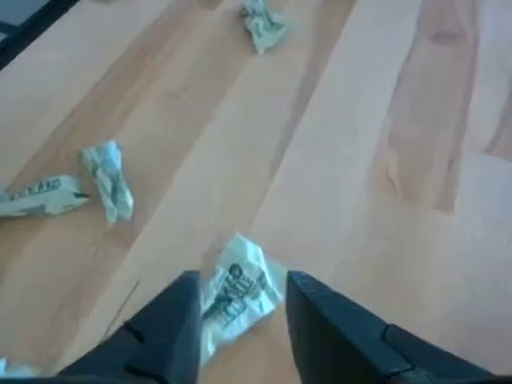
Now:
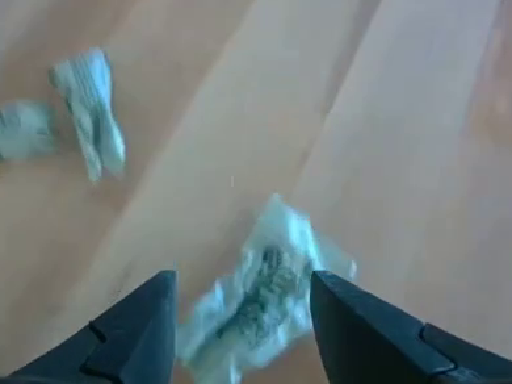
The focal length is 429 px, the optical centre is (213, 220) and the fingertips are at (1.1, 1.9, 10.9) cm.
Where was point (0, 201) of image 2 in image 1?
[44, 241]
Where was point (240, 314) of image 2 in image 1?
[215, 307]
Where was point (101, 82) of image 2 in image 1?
[116, 159]
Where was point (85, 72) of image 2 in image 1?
[105, 153]
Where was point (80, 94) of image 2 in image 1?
[103, 166]
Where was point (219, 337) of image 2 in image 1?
[203, 322]
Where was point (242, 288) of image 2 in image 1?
[215, 291]
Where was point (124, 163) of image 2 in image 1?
[132, 212]
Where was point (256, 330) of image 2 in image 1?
[226, 317]
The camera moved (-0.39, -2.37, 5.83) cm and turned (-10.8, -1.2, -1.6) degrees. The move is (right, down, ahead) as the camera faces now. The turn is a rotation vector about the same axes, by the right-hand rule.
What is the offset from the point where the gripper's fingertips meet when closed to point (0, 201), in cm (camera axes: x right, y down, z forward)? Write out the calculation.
Same point in image 1: (44, 241)
Lens distortion: small
Corrected for the turn = (44, 241) rotated by (10.8, 1.2, 1.6) degrees = (53, 155)
Parallax in x = 53 − 0 = 53 px
Pixels from centre = 53 − 213 = -160 px
Depth = (focal length × move right − pixels from centre × move ahead) ÷ parallax = (429 × (-0.39) − (-160) × 5.83) ÷ 53 = (-167.31 − (-932.8)) ÷ 53 = 765.49 ÷ 53 = 14.4 cm
Right of the camera = (x − centre x) × depth ÷ focal length = (0 − 213) × 14.4 ÷ 429 = -7.1 cm
Down from the camera = (y − centre y) × depth ÷ focal length = (201 − 220) × 14.4 ÷ 429 = -0.6 cm
Offset = (right, down, depth) − fingertips = (-7.1, -0.6, 14.4) − (1.1, 1.9, 10.9) = (-8.2, -2.5, 3.5) cm
If I closed now, would that point be between the fingertips? no
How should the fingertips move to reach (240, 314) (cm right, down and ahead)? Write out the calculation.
Same point in image 1: (215, 307)
Lens distortion: small
Corrected for the turn = (215, 307) rotated by (10.8, 1.2, 1.6) degrees = (223, 225)
Parallax in y = 225 − 314 = -89 px
Pixels from centre = 225 − 220 = 5 px
Depth = (focal length × move down − pixels from centre × move ahead) ÷ parallax = (429 × (-2.37) − 5 × 5.83) ÷ (-89) = (-1016.73 − 29.15) ÷ (-89) = -1045.88 ÷ (-89) = 11.8 cm
Right of the camera = (x − centre x) × depth ÷ focal length = (240 − 213) × 11.8 ÷ 429 = 0.7 cm
Down from the camera = (y − centre y) × depth ÷ focal length = (314 − 220) × 11.8 ÷ 429 = 2.6 cm
Offset = (right, down, depth) − fingertips = (0.7, 2.6, 11.8) − (1.1, 1.9, 10.9) = (-0.4, 0.7, 0.9) cm
If I closed now, would that point be between the fingertips? maybe
